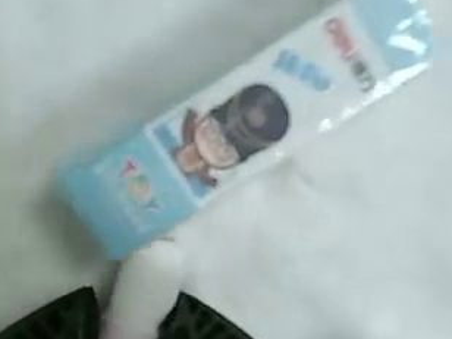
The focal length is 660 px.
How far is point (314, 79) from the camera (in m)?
0.127
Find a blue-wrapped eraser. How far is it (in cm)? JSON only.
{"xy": [132, 187], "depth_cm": 13.5}
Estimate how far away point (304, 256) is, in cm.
14.8
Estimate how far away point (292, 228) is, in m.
0.147
